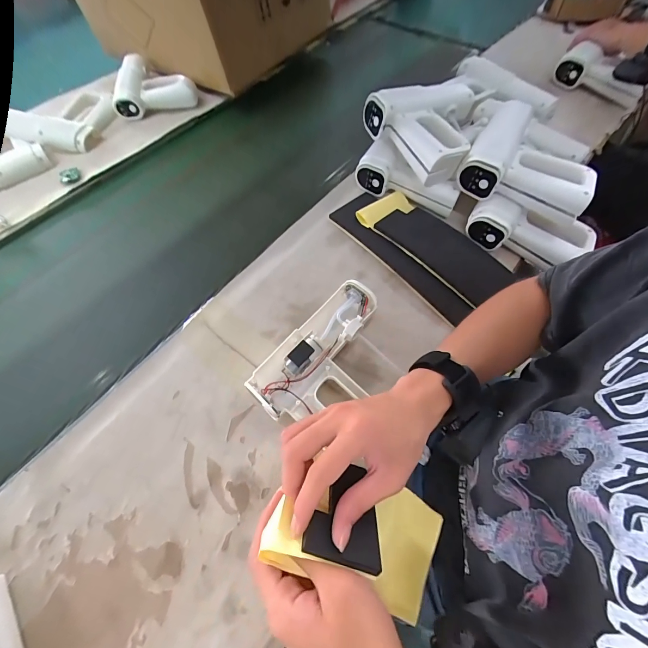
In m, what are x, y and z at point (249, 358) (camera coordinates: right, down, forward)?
(-0.105, 0.048, 0.468)

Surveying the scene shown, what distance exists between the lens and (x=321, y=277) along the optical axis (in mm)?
537

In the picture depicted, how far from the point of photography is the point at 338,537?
0.780ft

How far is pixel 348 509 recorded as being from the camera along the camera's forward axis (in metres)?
0.248

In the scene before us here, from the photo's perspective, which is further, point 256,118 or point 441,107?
point 256,118

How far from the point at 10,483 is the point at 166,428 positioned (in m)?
0.180

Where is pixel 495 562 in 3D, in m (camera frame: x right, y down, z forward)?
(0.178, 0.247, 0.345)

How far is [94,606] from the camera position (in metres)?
0.343

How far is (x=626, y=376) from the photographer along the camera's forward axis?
240 mm

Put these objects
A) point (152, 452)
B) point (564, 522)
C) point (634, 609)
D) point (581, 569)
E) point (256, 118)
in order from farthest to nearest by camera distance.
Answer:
point (256, 118), point (152, 452), point (564, 522), point (581, 569), point (634, 609)

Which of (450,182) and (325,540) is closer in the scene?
(325,540)

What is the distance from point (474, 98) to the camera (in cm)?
64.5

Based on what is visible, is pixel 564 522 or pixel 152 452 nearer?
pixel 564 522

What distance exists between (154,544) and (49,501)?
13.7 centimetres

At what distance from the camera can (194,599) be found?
0.347 m

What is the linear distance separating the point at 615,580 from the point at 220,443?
1.232ft

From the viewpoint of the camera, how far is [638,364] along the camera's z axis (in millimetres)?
232

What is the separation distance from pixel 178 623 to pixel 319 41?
1.167 meters

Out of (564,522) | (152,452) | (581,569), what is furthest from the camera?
(152,452)

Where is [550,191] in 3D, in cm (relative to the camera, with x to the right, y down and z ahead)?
(32.8, -19.2, 48.3)

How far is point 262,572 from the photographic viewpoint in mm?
240

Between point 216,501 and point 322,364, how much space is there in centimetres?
20.4

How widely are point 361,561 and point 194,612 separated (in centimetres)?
22.9
